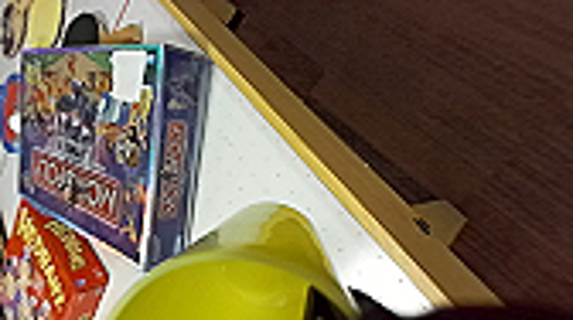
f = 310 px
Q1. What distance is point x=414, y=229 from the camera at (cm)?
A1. Point x=414, y=229 sits about 31.9 cm away.

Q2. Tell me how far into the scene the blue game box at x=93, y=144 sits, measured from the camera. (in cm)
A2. The camera is 42.3 cm from the blue game box at x=93, y=144.

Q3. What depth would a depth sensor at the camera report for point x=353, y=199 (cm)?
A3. I'd say 27.2 cm.

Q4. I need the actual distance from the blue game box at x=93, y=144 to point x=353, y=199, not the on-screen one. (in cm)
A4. 36.1 cm

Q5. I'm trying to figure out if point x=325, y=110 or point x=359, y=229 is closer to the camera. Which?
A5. Going with point x=359, y=229.

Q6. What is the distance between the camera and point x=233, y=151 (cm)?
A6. I'd estimate 37.2 cm.

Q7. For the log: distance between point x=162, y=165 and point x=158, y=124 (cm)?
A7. roughly 4.8 cm

